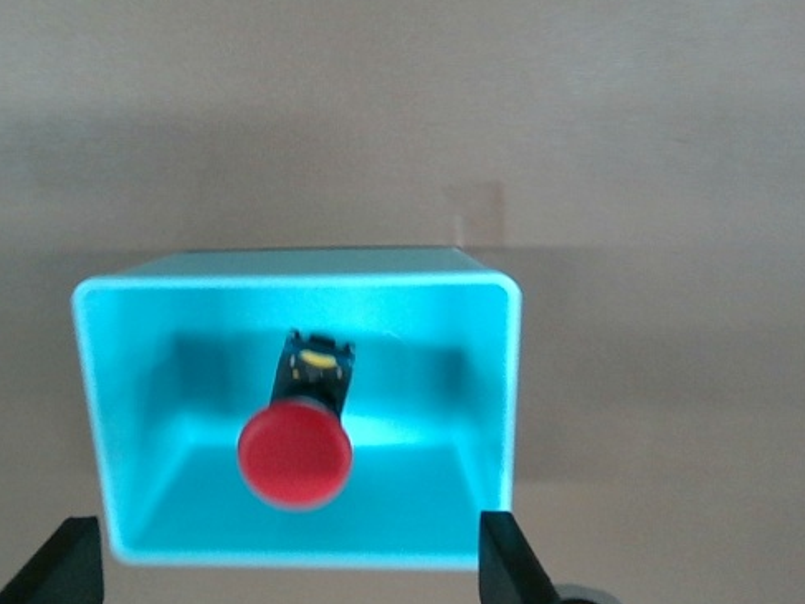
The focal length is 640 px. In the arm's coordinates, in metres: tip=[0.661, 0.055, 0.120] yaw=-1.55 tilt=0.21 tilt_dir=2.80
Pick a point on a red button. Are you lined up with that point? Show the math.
Red button: at (295, 457)
Spot straight below the gripper: (312, 439)
Offset right in the image ~ -0.005 m
Offset up in the image ~ -0.006 m
Image right, in the arm's axes = (cos(yaw), sin(yaw)) = (cos(-1.55), sin(-1.55)) = (0.021, -1.000)
Image up, in the arm's axes = (-sin(yaw), cos(yaw)) = (1.000, 0.021)
Move = offset right * image right + offset up * image up = -0.005 * (0.021, -1.000) + (-0.006) * (1.000, 0.021) = (-0.006, 0.005) m
New position = tip + move = (0.661, 0.055) + (-0.006, 0.005) = (0.655, 0.060) m
Length of the move = sqrt((-0.006)**2 + 0.005**2) = 0.008 m
Lined up (within 0.02 m)? 0.008 < 0.02, so yes
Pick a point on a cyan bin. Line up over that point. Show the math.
Cyan bin: at (295, 282)
Spot straight below the gripper: (312, 439)
Offset right in the image ~ -0.005 m
Offset up in the image ~ 0.050 m
Image right, in the arm's axes = (cos(yaw), sin(yaw)) = (cos(-1.55), sin(-1.55)) = (0.021, -1.000)
Image up, in the arm's axes = (-sin(yaw), cos(yaw)) = (1.000, 0.021)
Move = offset right * image right + offset up * image up = -0.005 * (0.021, -1.000) + 0.050 * (1.000, 0.021) = (0.050, 0.006) m
New position = tip + move = (0.661, 0.055) + (0.050, 0.006) = (0.711, 0.061) m
Length of the move = sqrt(0.050**2 + 0.006**2) = 0.050 m
Lined up to begin with (within 0.02 m)? 0.050 >= 0.02, so no
